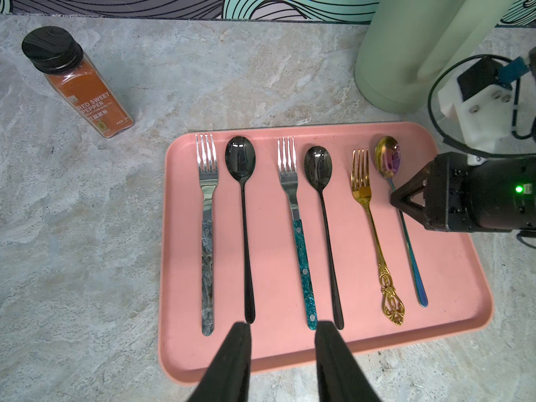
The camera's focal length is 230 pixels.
the gold fork at pixel (393,307) lateral side relative to the gripper = right
the grey-handled fork at pixel (207,161) lateral side relative to the gripper = left
the spice bottle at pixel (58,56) lateral side relative to the gripper = left
the pink tray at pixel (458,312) lateral side relative to the gripper = right
the pink tray ahead of fingertips along the gripper's pointing direction = 123 millimetres
